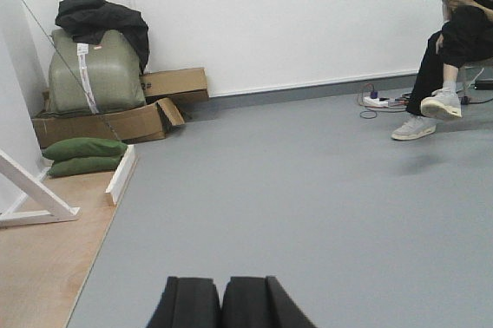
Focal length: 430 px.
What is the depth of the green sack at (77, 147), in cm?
246.1
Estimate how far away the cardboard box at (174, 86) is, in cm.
308.8
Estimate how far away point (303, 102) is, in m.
3.346
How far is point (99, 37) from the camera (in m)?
2.898
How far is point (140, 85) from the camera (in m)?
2.913
